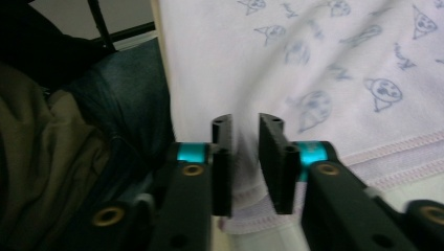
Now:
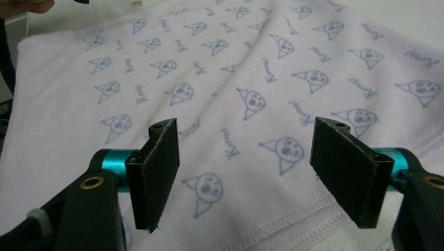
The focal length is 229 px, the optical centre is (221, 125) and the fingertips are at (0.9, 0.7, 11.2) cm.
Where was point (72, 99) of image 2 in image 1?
[219, 11]
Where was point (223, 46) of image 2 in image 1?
out of view
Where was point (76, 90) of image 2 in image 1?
[221, 3]
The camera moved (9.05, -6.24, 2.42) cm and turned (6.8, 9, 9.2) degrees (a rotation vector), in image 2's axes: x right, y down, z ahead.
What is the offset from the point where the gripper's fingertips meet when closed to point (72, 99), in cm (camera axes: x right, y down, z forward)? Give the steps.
Same point in image 1: (219, 11)
Lens distortion: small
Corrected for the turn = (219, 11) rotated by (-6.8, -9, -9.2) degrees = (168, 46)
Shift in x = 168 − 72 = 96 px
Pixels from centre = 168 − 221 = -53 px
Depth = (focal length × move right − pixels from centre × move ahead) / shift = (229 × 9.05 − (-53) × 2.42) / 96 = (2072.45 − (-128.26)) / 96 = 2200.71 / 96 = 22.9 cm
Right of the camera ≈ -15.1 cm
Down from the camera ≈ -2.6 cm
Offset = (right, down, depth) − fingertips = (-15.1, -2.6, 22.9) − (0.9, 0.7, 11.2) = (-16.0, -3.3, 11.7) cm
Would closing now pinch that exact spot? no
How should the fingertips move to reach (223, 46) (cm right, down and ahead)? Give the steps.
Same point in image 1: out of view, so can't triangulate
Depth ≈ 25.0 cm
Right of the camera = (x − centre x) × depth / focal length = (223 − 221) × 25.0 / 229 = 0.2 cm
Down from the camera = (y − centre y) × depth / focal length = (46 − 125) × 25.0 / 229 = -8.6 cm
Offset = (right, down, depth) − fingertips = (0.2, -8.6, 25.0) − (0.9, 0.7, 11.2) = (-0.7, -9.3, 13.8) cm
Would closing now pinch that exact spot? no
